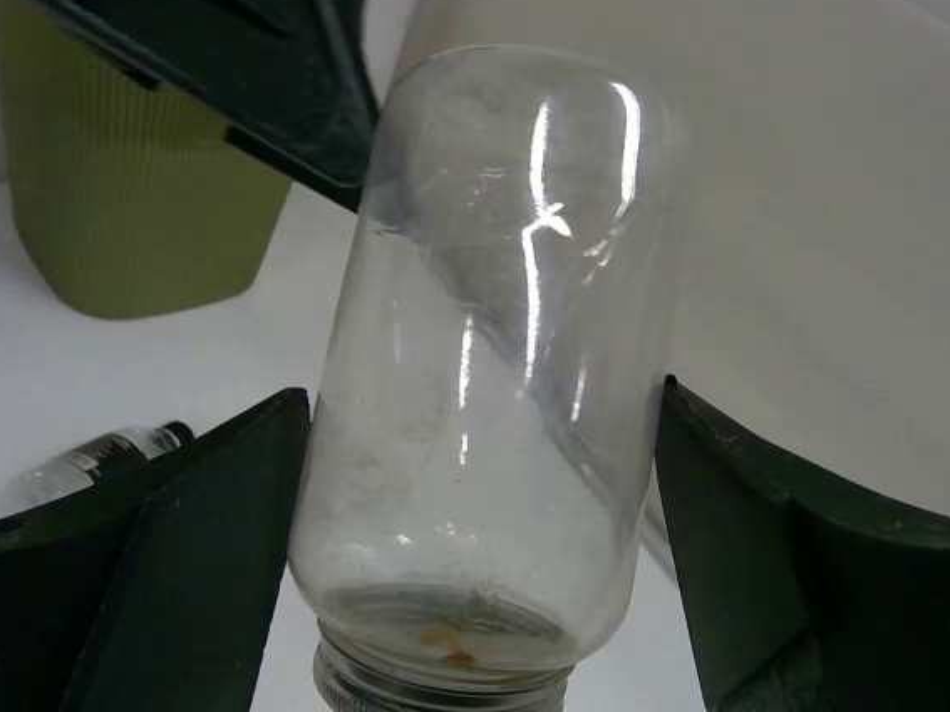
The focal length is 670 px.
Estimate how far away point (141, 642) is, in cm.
8.1
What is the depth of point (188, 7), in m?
0.145
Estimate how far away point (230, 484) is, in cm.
10.7
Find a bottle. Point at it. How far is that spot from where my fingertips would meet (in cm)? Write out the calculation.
Where the fingertips would meet: pixel (481, 400), depth ≈ 14.9 cm
Bottle: pixel (464, 552), depth ≈ 10.6 cm
Forward = object depth - fingertip depth = 10.6 - 14.9 = -4.3 cm
Right of the fingertips ≈ -0.1 cm
Down from the fingertips ≈ 1.9 cm
Straight-line distance = sqrt(forward^2 + right^2 + down^2) = sqrt((-4.3)^2 + (-0.1)^2 + 1.9^2) = 4.7 cm
